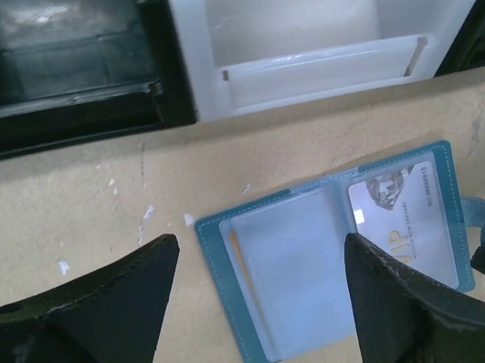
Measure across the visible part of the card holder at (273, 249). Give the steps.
True size ≈ 15.8 cm
Edges: (220, 298), (463, 212)
Apparent size = √((463 - 220)² + (298 - 212)²) = 258 px
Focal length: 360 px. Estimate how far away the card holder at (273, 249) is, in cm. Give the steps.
Depth = focal length × true size / apparent size = 360 × 15.8 / 258 = 22.0 cm
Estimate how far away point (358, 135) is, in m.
0.211
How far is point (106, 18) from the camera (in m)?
0.174
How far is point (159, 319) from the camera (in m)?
0.124
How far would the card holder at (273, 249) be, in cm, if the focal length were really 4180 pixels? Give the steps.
Depth = focal length × true size / apparent size = 4180 × 15.8 / 258 = 256.0 cm
